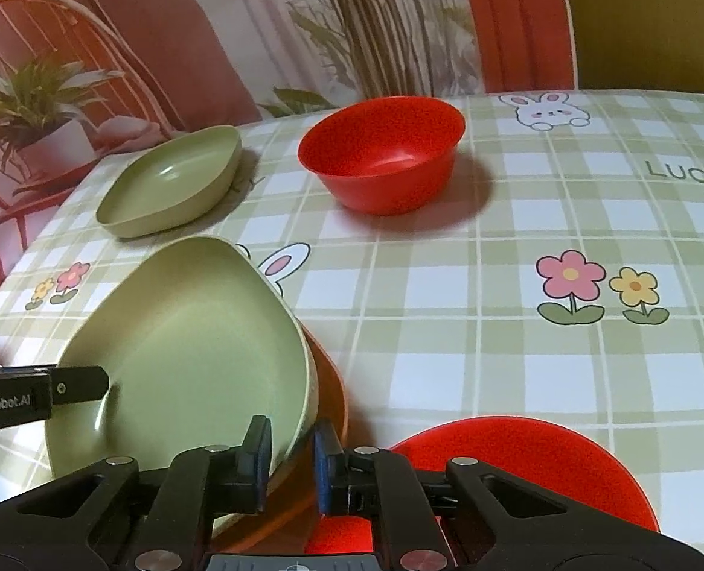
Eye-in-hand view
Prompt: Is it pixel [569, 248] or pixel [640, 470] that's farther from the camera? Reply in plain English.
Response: Seen from the camera, of pixel [569, 248] and pixel [640, 470] the further one is pixel [569, 248].

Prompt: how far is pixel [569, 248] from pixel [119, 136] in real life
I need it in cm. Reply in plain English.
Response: Straight-line distance, pixel [119, 136] to pixel [569, 248]: 60.2 cm.

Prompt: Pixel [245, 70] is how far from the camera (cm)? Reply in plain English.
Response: The estimated depth of pixel [245, 70] from the camera is 49.4 cm.

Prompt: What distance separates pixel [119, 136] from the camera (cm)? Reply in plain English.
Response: Pixel [119, 136] appears at a camera distance of 57.5 cm.

